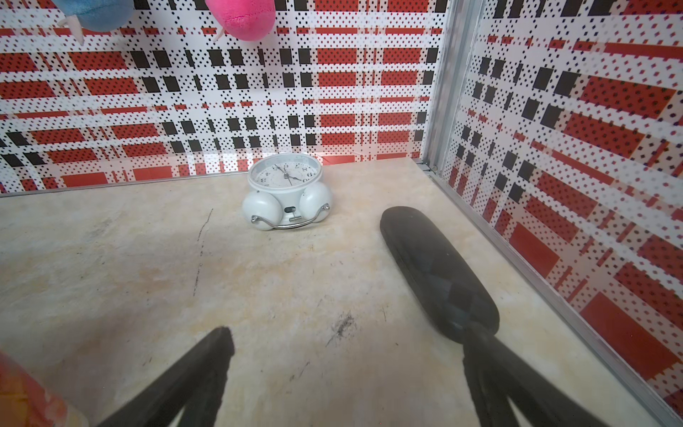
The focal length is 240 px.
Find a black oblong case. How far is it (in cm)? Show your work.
Position in the image: (437, 270)
Opposite edges: (412, 291), (461, 257)
Apparent size = sqrt((461 - 412)^2 + (291 - 257)^2) = 60 px
Physical size: about 6.1 cm
Distance = focal length * physical size / apparent size = 240 * 6.1 / 60 = 24.4 cm
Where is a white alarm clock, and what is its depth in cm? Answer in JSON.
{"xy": [286, 191], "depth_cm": 30.2}
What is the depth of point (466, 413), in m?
0.175
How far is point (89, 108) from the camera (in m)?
0.395
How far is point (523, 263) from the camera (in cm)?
31.9
